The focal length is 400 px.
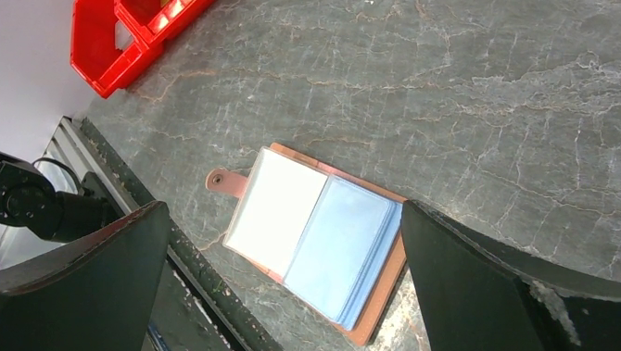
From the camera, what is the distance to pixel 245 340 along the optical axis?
1.165 ft

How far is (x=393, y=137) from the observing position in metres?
0.306

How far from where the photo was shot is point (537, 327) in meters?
0.072

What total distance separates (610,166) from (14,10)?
771mm

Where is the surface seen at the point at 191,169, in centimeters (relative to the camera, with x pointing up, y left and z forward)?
(0.6, 13.4, 44.3)

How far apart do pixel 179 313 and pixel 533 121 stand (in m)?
0.345

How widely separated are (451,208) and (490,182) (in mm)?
29

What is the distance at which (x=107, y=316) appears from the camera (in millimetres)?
98

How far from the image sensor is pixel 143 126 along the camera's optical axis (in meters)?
0.531

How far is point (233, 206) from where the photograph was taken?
1.271 feet

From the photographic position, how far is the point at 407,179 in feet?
0.957

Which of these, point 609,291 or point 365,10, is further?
point 365,10

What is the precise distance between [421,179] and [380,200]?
32mm

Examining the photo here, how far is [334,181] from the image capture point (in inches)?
12.46

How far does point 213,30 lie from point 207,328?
1.141 feet

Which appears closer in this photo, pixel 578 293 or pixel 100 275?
pixel 578 293

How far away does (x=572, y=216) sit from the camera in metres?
0.230

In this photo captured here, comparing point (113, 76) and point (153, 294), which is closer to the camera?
point (153, 294)

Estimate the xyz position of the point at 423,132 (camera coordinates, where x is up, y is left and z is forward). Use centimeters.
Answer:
(3.1, -8.1, 29.3)

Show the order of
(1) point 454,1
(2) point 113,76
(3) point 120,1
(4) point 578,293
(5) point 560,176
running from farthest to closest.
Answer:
(2) point 113,76 → (3) point 120,1 → (1) point 454,1 → (5) point 560,176 → (4) point 578,293

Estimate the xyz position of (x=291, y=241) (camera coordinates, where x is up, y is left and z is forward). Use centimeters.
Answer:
(-5.3, 1.6, 32.7)

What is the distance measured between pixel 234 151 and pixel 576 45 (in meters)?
0.293

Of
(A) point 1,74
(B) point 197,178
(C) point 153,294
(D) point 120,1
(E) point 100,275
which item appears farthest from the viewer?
(A) point 1,74
